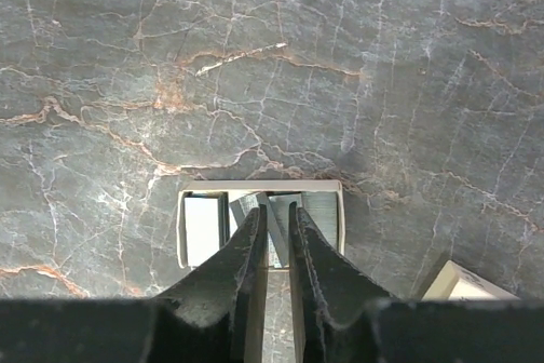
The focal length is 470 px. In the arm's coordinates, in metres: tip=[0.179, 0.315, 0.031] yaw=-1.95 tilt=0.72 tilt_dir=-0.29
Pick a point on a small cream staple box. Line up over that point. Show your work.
Small cream staple box: at (458, 284)
Going straight down, the gripper lands at: (280, 207)
Error right in the image ~ 0.062 m
Error up in the image ~ -0.025 m
Image right, in the arm's axes = (cos(yaw), sin(yaw)) = (cos(-1.95), sin(-1.95)) = (-0.370, -0.929)
Image up, in the arm's axes = (-sin(yaw), cos(yaw)) = (0.929, -0.370)
Move = error right * image right + error up * image up = 0.062 * (-0.370, -0.929) + (-0.025) * (0.929, -0.370) = (-0.046, -0.048) m
Goal = tip + move = (0.179, 0.315) + (-0.046, -0.048) = (0.133, 0.267) m
Distance to move = sqrt((-0.046)**2 + (-0.048)**2) = 0.066 m
Lined up to begin with (within 0.02 m)? 0.066 >= 0.02, so no
